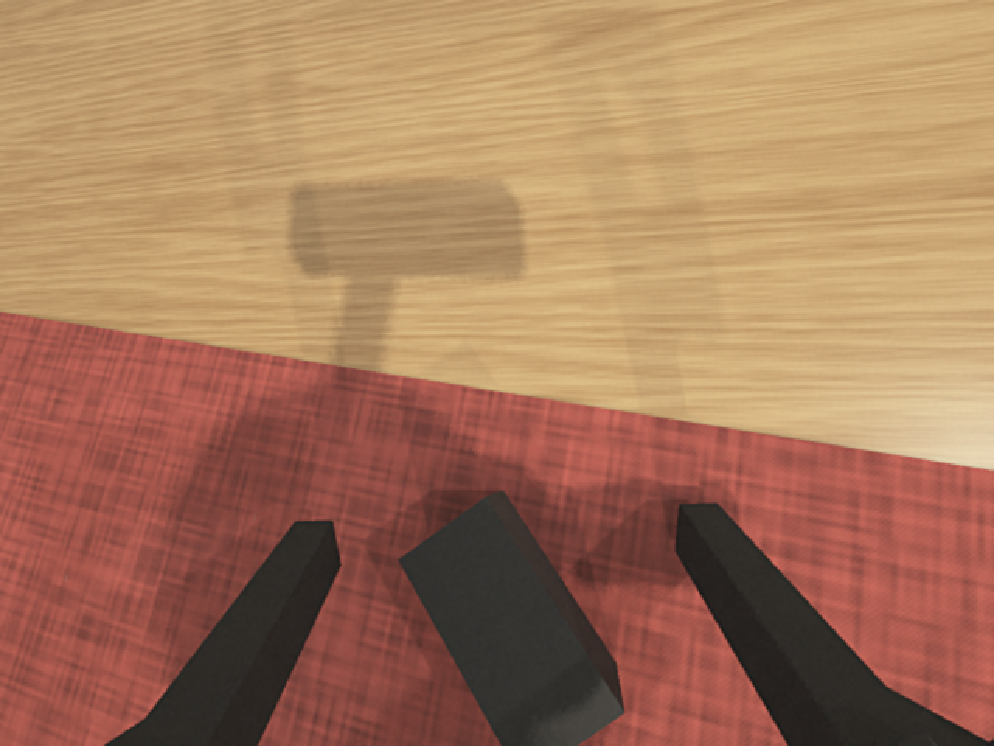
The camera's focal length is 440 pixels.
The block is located 20 mm from the end effector's fingertips.
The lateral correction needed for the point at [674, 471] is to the right.
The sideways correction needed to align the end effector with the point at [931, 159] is 113 mm to the right.
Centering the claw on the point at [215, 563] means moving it 87 mm to the left and 25 mm down.
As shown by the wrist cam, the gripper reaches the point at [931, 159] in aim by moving up.
